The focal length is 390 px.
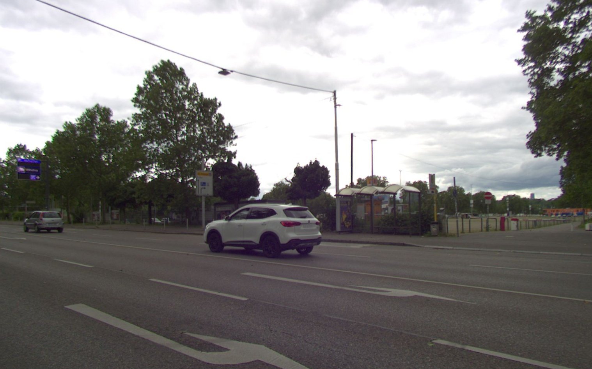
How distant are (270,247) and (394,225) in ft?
40.7

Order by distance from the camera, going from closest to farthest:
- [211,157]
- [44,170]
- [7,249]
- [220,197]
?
[7,249]
[220,197]
[211,157]
[44,170]

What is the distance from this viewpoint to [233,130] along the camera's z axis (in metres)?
34.3

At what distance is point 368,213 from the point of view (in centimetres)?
2722

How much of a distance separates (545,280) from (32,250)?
16.6 metres

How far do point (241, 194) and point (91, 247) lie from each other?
51.7ft

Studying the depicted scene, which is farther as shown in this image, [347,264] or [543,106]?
[543,106]

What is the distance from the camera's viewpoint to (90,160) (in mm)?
42901

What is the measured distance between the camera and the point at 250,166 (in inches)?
1259

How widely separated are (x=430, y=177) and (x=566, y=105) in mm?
7714

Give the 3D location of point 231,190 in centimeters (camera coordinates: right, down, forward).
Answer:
(-501, 45, 3029)

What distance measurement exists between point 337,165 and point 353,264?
15.3 metres

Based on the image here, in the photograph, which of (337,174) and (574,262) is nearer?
(574,262)

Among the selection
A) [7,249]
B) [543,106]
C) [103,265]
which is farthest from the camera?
[543,106]

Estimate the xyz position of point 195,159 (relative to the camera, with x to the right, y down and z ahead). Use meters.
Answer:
(-8.89, -2.17, 34.49)

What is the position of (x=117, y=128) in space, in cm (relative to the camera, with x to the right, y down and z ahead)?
(-2067, -628, 4541)

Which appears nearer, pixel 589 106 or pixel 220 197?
pixel 589 106

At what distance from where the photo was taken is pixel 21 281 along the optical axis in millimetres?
7993

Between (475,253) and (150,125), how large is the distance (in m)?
31.1

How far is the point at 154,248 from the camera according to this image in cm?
1532

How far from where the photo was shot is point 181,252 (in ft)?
44.1

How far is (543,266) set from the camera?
996 cm

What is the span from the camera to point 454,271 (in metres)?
8.93
